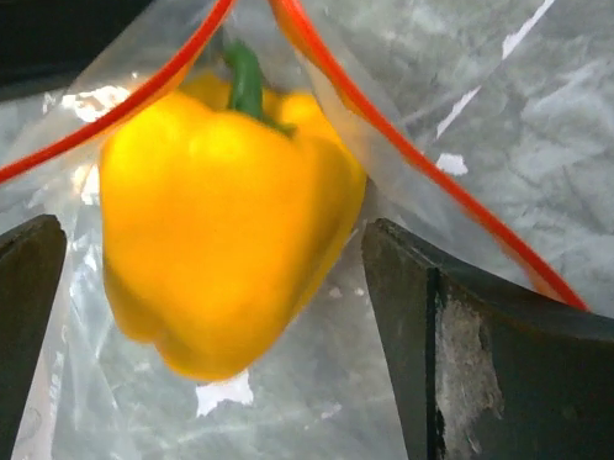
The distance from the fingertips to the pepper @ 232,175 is 2.7 cm.
